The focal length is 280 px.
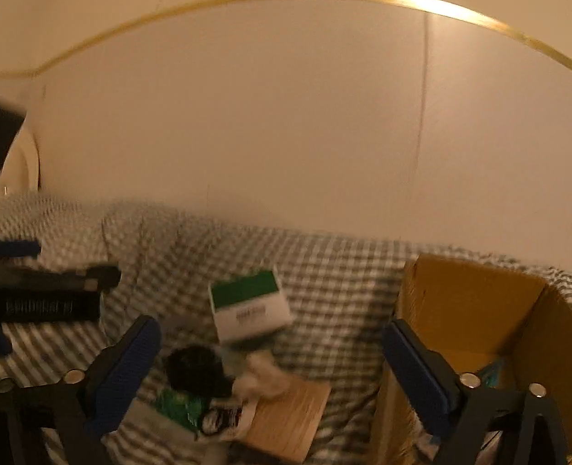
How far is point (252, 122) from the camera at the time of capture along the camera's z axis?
0.451 meters

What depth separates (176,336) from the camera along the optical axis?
1.106ft

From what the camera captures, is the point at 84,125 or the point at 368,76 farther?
the point at 84,125

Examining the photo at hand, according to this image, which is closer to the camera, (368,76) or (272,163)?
(368,76)

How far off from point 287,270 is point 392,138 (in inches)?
10.22

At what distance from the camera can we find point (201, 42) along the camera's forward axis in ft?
1.390

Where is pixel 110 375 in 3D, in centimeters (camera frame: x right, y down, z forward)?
(-5.1, 4.2, 6.2)

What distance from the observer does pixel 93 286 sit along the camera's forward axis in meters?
0.107

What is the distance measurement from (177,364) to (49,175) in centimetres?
83.3

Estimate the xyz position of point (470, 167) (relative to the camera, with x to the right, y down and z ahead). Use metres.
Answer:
(0.298, -0.106, 0.372)

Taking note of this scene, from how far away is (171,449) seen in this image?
19.1 cm

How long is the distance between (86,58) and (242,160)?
55.5 centimetres

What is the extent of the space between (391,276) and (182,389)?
0.295 m

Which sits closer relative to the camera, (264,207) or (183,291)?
(183,291)

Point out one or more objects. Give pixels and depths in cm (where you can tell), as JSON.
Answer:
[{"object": "green-and-white box", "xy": [250, 309], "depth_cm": 29.8}, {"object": "gingham cloth", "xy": [340, 280], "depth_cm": 37.4}, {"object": "open cardboard carton", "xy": [547, 320]}]

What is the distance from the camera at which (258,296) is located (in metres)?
0.305

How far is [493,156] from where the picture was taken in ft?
1.157

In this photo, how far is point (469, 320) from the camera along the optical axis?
0.291 metres
